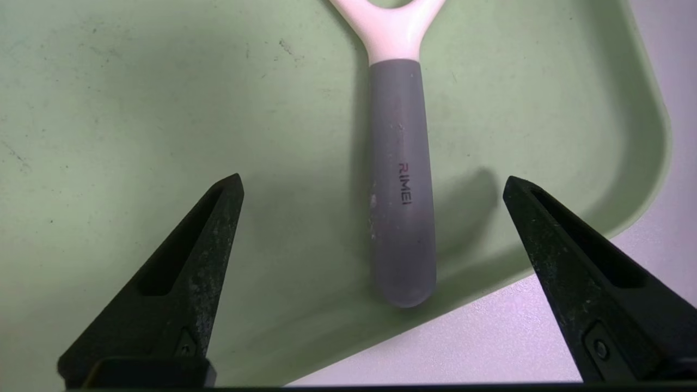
For this image, determine the depth of the spot at pixel 348,132. Use inches.

About 5.3 inches.

Assess if the spot at pixel 390,172 is at a larger distance from the camera than the spot at pixel 171,326.

Yep.

The spot at pixel 528,355 is how far from the camera (inches)?

About 5.7 inches.

Estimate how far from the lens the spot at pixel 79,252 is. Use inches.

About 5.5 inches.

